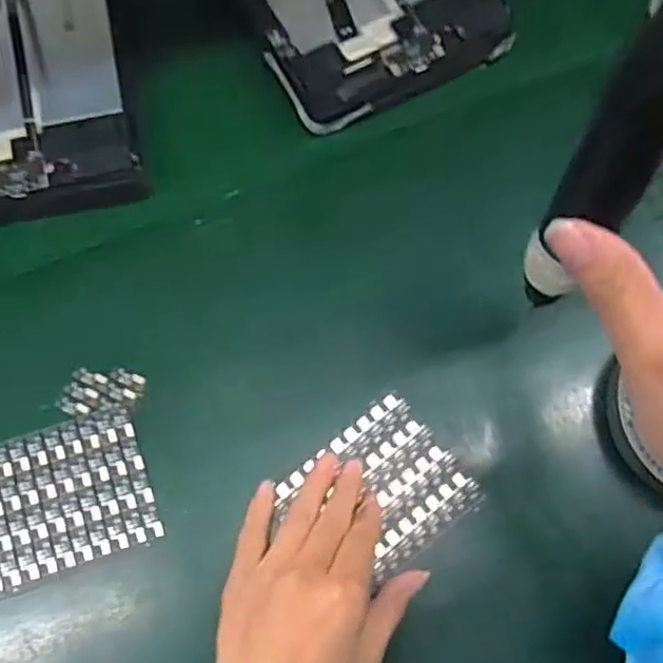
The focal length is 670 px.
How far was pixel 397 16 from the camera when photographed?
0.46 meters

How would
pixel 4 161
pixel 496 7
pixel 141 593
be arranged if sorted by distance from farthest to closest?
pixel 496 7 > pixel 4 161 > pixel 141 593

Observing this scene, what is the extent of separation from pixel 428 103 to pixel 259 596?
1.057 feet

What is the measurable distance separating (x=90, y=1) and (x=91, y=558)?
1.168 ft

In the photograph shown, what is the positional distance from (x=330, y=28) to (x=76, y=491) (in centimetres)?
32.8

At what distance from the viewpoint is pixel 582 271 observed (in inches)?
9.32

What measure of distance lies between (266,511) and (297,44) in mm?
294

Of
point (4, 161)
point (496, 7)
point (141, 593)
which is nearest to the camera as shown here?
point (141, 593)

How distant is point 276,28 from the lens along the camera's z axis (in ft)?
1.50

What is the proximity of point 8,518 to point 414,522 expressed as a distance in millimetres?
226

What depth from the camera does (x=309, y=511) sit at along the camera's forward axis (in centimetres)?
34.5

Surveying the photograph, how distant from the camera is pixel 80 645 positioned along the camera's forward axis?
340 mm

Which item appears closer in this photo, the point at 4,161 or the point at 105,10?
the point at 4,161

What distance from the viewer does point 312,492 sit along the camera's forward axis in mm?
354

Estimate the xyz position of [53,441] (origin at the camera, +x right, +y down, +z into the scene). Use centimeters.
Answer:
(-15.9, 6.4, 37.4)

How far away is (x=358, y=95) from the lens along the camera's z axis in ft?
1.44

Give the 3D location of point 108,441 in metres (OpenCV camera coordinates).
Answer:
(-0.128, 0.065, 0.377)

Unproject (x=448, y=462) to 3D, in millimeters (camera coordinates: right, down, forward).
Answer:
(67, 77, 376)

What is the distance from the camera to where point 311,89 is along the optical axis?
1.463ft

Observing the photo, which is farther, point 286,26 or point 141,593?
point 286,26

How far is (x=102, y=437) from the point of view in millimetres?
377

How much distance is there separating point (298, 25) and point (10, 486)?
13.17 inches

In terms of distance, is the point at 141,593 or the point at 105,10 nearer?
the point at 141,593
